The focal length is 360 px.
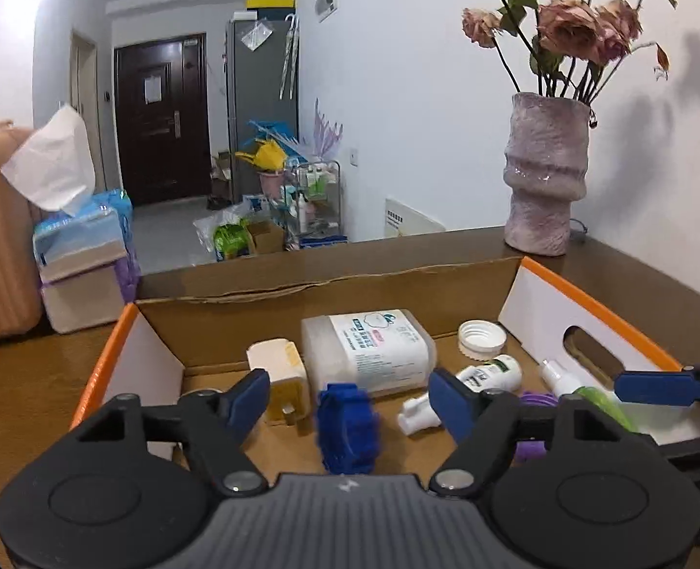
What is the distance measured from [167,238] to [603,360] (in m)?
3.404

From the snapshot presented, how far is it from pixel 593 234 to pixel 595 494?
71.7cm

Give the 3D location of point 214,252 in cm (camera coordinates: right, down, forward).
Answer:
(-92.1, -22.0, 234.4)

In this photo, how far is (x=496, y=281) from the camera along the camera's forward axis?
0.992ft

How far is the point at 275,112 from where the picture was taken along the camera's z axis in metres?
2.575

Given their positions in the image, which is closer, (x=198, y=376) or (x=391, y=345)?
(x=391, y=345)

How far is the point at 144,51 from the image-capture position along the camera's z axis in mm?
3135

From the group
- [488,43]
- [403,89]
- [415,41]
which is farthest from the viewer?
[403,89]

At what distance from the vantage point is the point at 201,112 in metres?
3.758

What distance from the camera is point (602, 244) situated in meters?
0.559

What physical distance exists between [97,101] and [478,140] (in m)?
3.840

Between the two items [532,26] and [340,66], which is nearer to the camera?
[532,26]

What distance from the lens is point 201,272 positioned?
44.1 cm

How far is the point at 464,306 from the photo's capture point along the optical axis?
0.303m

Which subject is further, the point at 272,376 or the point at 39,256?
the point at 39,256

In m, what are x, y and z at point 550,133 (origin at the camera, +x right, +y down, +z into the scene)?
(0.273, -0.206, 0.409)

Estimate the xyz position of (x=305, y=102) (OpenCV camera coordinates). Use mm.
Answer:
(-329, -1328, 2407)

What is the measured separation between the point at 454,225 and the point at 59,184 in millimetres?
1024

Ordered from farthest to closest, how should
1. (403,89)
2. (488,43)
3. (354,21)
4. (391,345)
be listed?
(354,21)
(403,89)
(488,43)
(391,345)

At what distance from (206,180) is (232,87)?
6.486ft

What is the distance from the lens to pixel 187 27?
319.6 cm

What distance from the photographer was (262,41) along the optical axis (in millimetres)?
2282

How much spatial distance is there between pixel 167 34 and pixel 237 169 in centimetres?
244.2
